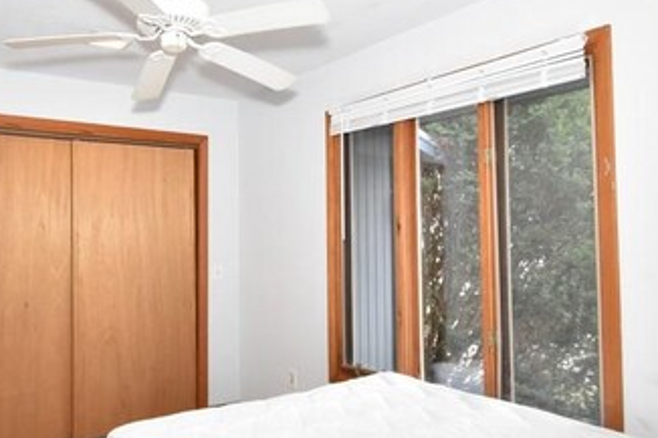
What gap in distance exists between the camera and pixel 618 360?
234 cm

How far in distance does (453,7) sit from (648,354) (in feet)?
5.60

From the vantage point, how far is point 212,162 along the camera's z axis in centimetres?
414

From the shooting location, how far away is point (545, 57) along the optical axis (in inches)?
98.4

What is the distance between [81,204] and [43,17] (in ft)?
4.44

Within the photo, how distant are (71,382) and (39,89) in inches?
75.8

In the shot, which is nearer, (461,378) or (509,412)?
(509,412)

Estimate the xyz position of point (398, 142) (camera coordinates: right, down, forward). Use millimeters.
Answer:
(357, -430, 3242)

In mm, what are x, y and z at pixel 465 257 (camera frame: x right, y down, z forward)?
(643, 193, 2931)

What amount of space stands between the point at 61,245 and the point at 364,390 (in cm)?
218

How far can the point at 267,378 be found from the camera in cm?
393

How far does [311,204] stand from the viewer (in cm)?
366

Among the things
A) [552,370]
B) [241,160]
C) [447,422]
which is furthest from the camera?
[241,160]

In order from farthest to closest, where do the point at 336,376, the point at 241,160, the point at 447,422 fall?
the point at 241,160, the point at 336,376, the point at 447,422

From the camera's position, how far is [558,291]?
8.44ft

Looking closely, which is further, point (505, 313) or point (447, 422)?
point (505, 313)

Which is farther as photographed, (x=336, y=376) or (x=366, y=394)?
(x=336, y=376)

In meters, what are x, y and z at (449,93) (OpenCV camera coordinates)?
(0.55, -0.60, 2.84)

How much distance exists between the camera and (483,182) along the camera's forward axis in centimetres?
280

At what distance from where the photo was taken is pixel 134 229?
3.74 metres

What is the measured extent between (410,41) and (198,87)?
5.03 feet

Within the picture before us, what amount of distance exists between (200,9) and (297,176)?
1.98m

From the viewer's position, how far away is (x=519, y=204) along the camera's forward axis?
2708 millimetres
